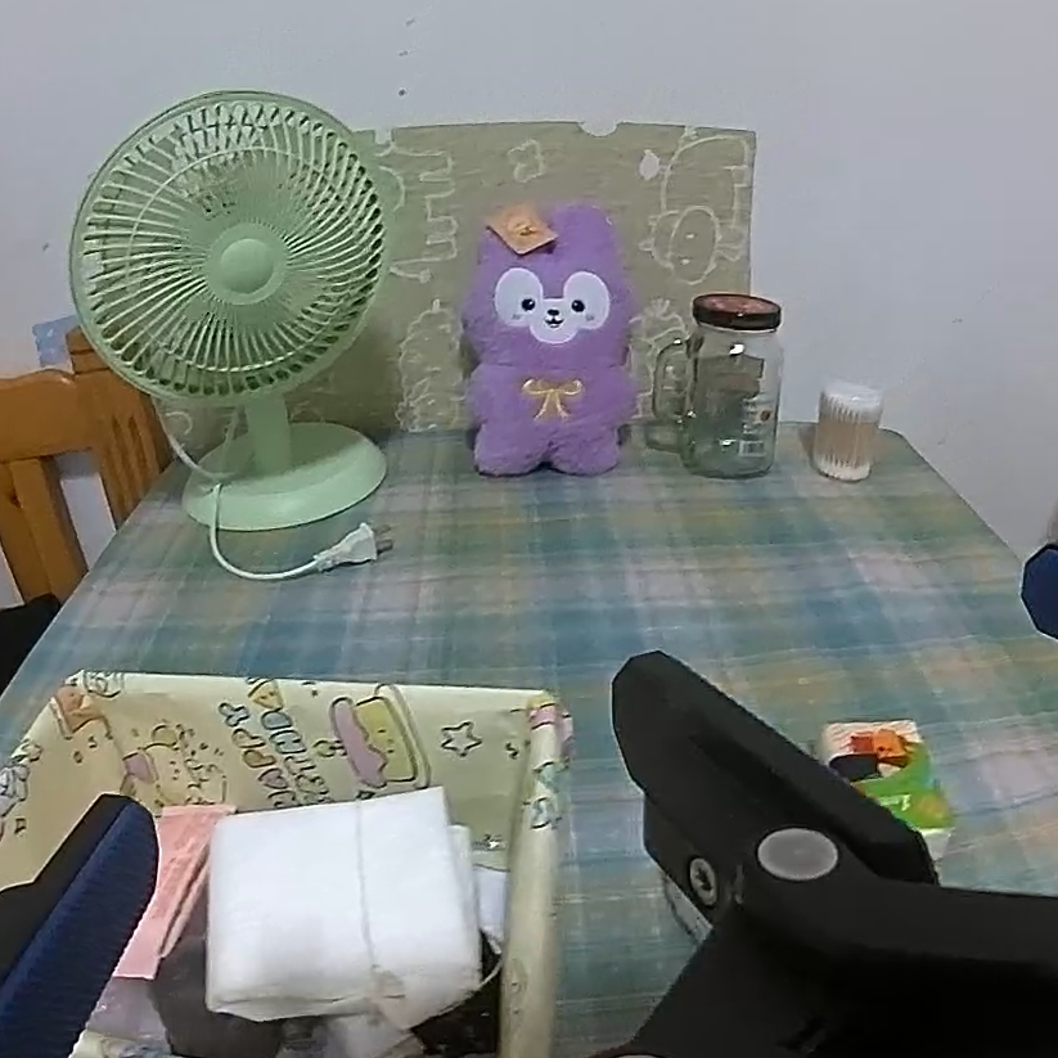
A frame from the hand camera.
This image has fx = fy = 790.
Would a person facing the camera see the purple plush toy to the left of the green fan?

yes

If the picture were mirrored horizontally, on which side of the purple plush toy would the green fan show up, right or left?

right

